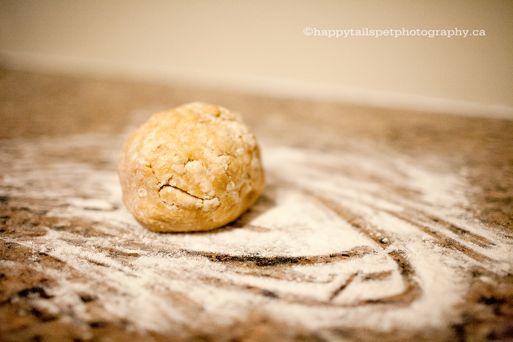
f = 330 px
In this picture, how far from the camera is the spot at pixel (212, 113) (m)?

0.280 meters

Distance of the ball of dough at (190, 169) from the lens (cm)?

24.9 centimeters

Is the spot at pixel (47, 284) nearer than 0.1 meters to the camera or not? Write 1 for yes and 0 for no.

0

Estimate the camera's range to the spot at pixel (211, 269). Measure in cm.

22.9 centimeters

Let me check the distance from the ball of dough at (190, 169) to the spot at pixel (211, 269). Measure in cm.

7.6 centimeters

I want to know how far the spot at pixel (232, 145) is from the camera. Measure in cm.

26.7 centimeters

